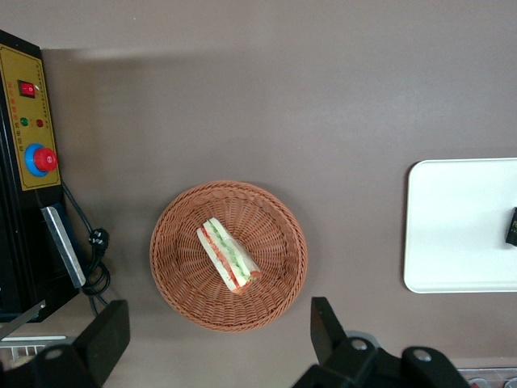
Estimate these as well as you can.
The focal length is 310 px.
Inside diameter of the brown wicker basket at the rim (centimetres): 28 cm
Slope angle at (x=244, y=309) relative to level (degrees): 44 deg
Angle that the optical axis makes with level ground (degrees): 81 deg
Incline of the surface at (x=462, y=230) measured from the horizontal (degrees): 1 deg
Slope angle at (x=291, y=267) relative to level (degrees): 53 deg
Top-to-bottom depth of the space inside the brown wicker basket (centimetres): 4 cm
